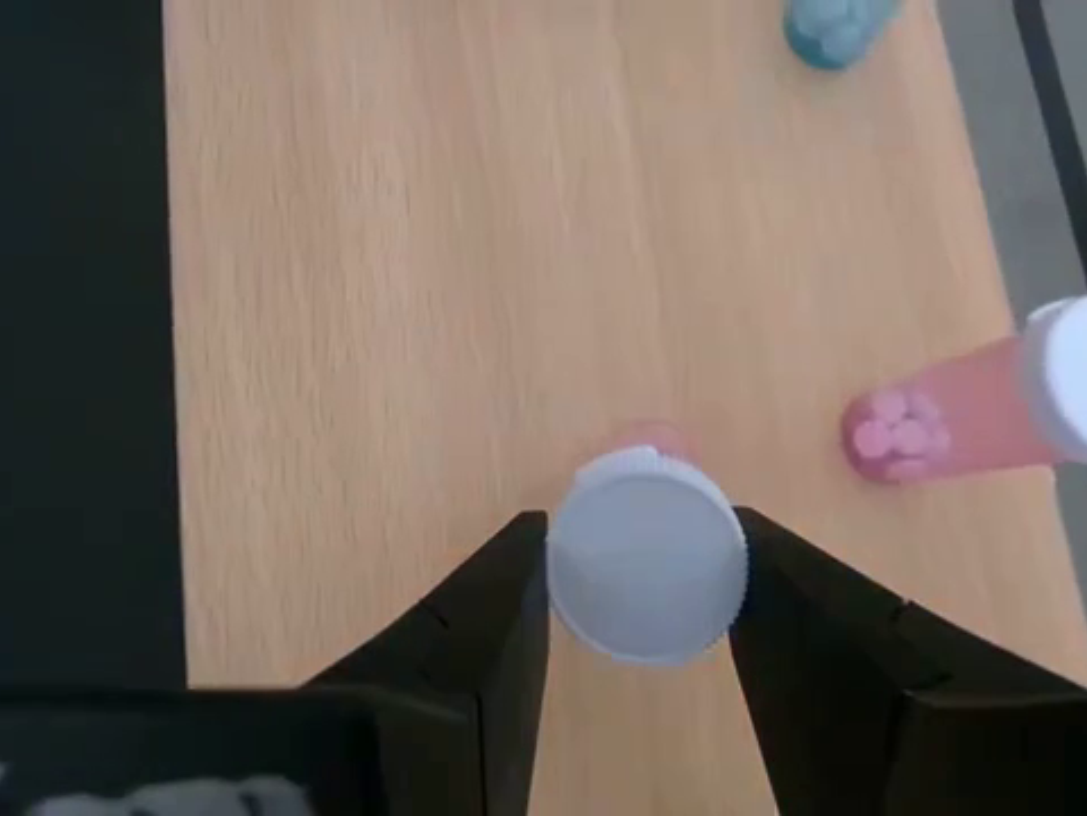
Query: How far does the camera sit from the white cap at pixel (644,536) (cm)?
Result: About 9.3 cm from the camera.
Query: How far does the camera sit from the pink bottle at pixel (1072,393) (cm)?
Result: About 10.9 cm from the camera.
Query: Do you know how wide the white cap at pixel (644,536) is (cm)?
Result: Around 2.6 cm across.
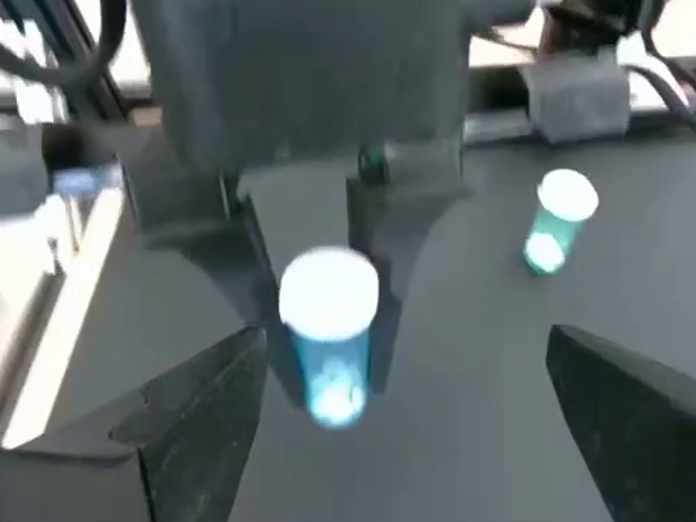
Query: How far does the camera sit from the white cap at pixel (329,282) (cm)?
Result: About 12.8 cm from the camera.
